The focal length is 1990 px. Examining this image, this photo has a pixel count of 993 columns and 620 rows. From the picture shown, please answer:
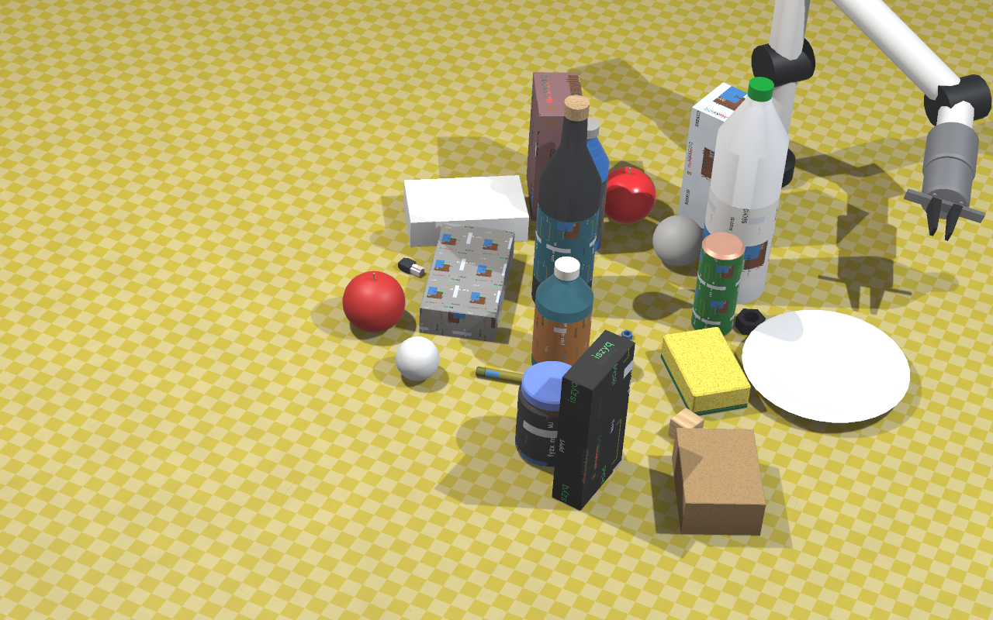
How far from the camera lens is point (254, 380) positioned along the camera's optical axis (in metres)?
2.41

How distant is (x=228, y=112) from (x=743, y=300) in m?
0.80

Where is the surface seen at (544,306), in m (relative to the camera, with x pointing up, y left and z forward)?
(0.004, -0.058, 2.368)

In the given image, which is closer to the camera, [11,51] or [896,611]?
[896,611]

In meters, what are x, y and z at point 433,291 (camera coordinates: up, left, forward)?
(0.023, 0.079, 2.484)

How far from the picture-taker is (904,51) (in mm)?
2530

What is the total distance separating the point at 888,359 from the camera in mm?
2465

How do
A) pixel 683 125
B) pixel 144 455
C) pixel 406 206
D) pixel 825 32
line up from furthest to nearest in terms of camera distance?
pixel 825 32
pixel 683 125
pixel 406 206
pixel 144 455

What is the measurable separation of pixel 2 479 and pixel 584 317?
70.2 cm

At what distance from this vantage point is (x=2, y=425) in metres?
2.33

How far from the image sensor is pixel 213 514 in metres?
2.24

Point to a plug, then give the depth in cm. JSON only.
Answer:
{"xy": [410, 266], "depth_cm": 256.8}

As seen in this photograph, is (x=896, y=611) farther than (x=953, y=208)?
No

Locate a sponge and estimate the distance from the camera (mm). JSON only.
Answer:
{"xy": [705, 371], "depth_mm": 2401}

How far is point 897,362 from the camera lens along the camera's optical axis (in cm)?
245.7

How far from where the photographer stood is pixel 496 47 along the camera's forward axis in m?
2.98

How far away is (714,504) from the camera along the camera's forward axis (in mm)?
2213

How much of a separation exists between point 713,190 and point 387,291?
424mm

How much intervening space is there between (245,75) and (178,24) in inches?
6.80
